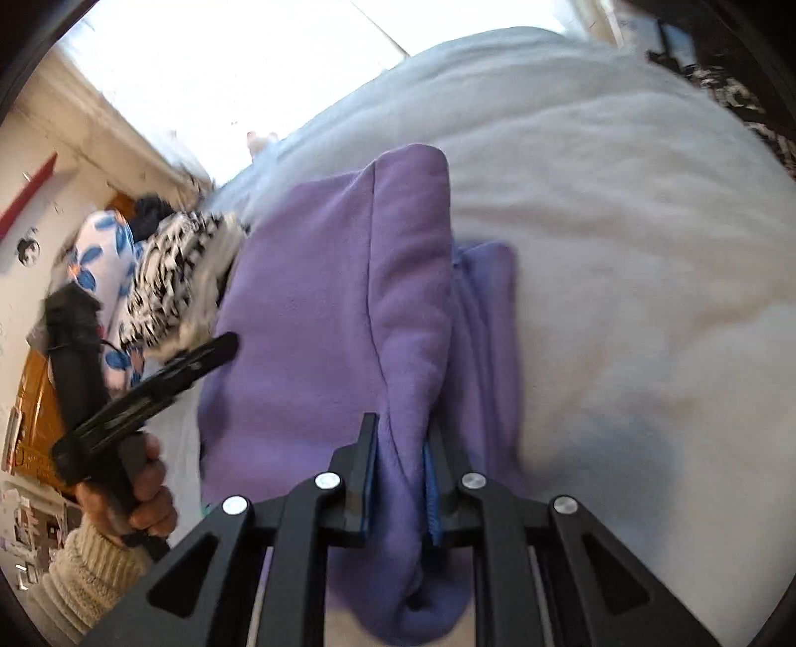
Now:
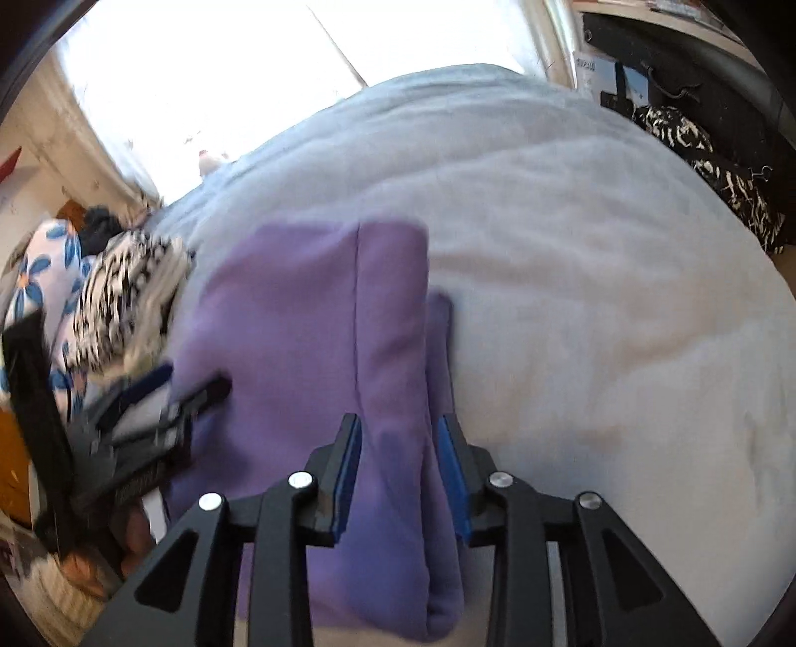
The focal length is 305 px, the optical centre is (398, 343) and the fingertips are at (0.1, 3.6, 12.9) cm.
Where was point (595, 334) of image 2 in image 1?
[668, 292]
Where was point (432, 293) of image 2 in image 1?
[493, 245]
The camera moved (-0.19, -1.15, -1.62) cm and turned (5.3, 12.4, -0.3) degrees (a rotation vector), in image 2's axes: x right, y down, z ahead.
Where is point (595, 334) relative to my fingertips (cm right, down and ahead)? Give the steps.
Match in image 1: (668, 292)
Lens distortion: too large to triangulate
Estimated depth ≈ 19.6 cm
Right of the camera ≈ 14.9 cm
Down from the camera ≈ -0.7 cm
Offset = (right, down, depth) − fingertips = (14.9, -0.7, 19.6) − (0.1, 3.6, 12.9) = (14.8, -4.3, 6.7) cm
Would the fingertips close on that exact spot? no
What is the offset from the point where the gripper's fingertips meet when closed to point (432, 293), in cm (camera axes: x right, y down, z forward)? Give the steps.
Match in image 1: (493, 245)
Lens distortion: too large to triangulate
Estimated depth ≈ 25.3 cm
Right of the camera = (x − centre x) × depth / focal length = (432 − 398) × 25.3 / 305 = 2.8 cm
Down from the camera = (y − centre y) × depth / focal length = (293 − 343) × 25.3 / 305 = -4.1 cm
Offset = (right, down, depth) − fingertips = (2.8, -4.1, 25.3) − (0.1, 3.6, 12.9) = (2.7, -7.7, 12.4) cm
Would the fingertips close on that exact spot? no
